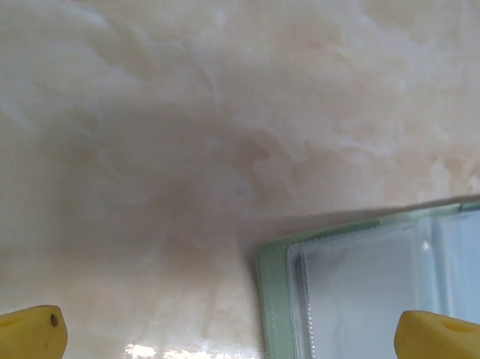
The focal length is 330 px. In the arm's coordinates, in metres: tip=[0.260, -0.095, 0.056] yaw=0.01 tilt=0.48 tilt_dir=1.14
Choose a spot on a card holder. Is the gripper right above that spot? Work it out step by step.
Card holder: at (369, 319)
Spot straight below the gripper: (207, 283)
Error right in the picture ≈ 0.073 m
Error up in the picture ≈ -0.020 m
Picture right, in the arm's axes = (cos(yaw), sin(yaw)) = (cos(0.01), sin(0.01)) = (1.000, 0.010)
Picture up, in the arm's axes = (-sin(yaw), cos(yaw)) = (-0.010, 1.000)
Move = error right × picture right + error up × picture up = 0.073 × (1.000, 0.010) + (-0.020) × (-0.010, 1.000) = (0.073, -0.019) m
Goal = tip + move = (0.260, -0.095) + (0.073, -0.019) = (0.333, -0.114) m
Length of the move = √(0.073² + (-0.019)²) = 0.075 m
Lined up (within 0.02 m)? 0.075 ≥ 0.02, so no
